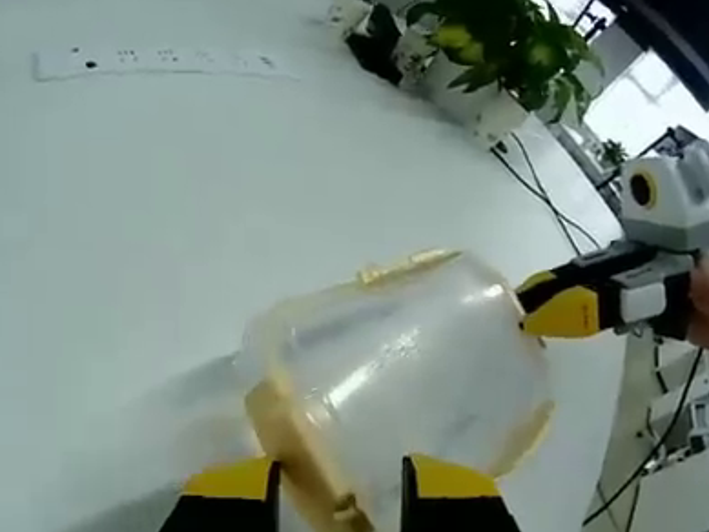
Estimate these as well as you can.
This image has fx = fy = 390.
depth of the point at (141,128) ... 9.3 inches.
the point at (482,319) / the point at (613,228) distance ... 54.1 inches.
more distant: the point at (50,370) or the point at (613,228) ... The point at (613,228).
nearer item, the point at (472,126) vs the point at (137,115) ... The point at (137,115).
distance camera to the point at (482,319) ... 7.3 inches.
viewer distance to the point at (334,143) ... 14.3 inches.
